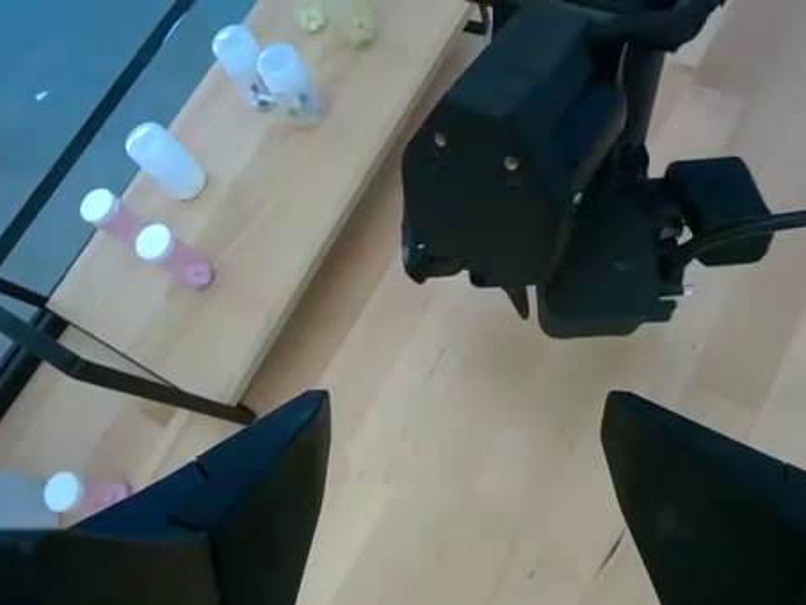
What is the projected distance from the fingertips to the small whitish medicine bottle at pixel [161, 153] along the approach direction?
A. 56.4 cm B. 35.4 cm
B
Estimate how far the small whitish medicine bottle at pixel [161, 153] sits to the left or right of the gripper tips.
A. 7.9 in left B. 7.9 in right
A
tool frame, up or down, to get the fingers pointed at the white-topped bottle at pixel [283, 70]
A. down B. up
B
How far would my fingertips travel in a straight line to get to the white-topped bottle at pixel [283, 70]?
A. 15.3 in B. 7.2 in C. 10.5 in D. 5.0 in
A
